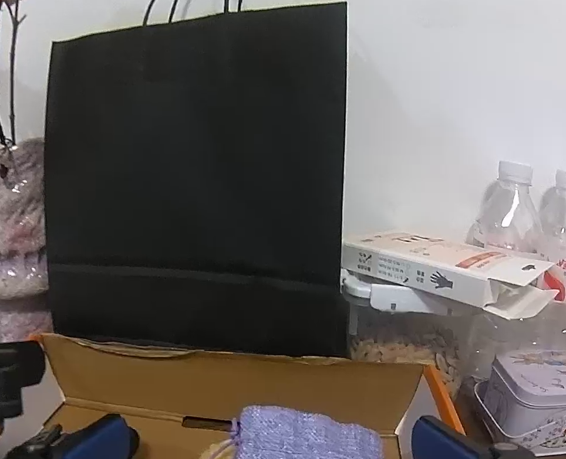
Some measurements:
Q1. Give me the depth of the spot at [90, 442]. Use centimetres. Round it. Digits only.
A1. 9

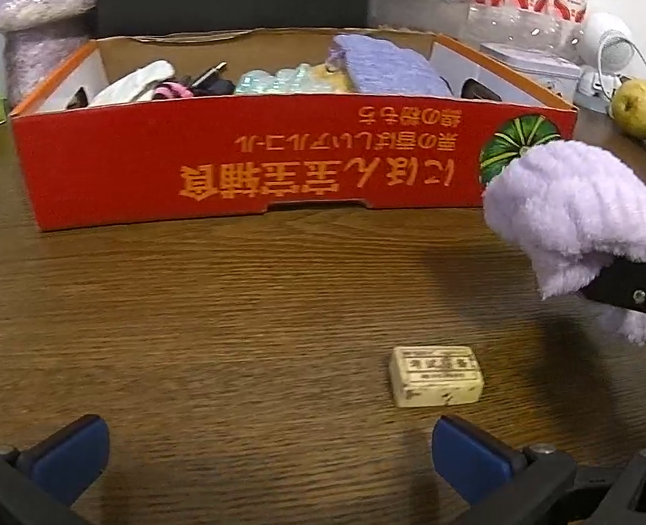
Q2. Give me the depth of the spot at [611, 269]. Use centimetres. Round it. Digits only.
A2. 17

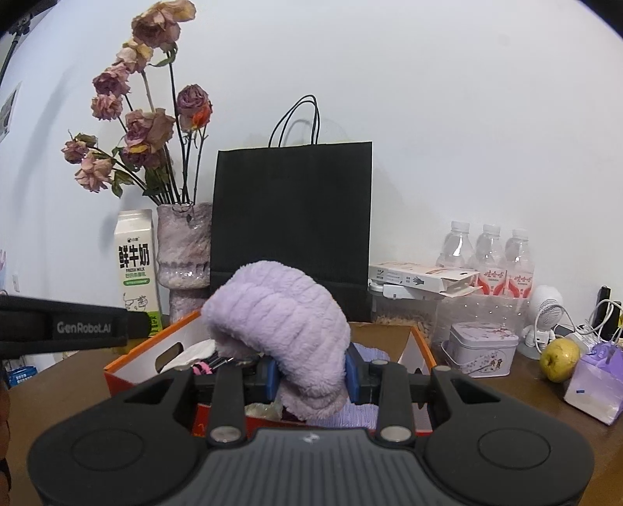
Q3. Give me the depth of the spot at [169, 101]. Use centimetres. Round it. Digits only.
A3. 52

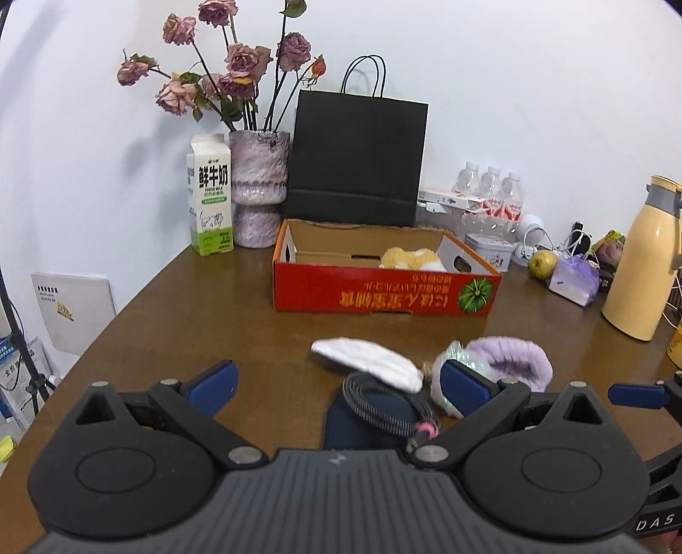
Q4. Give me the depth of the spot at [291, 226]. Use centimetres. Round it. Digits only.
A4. 59

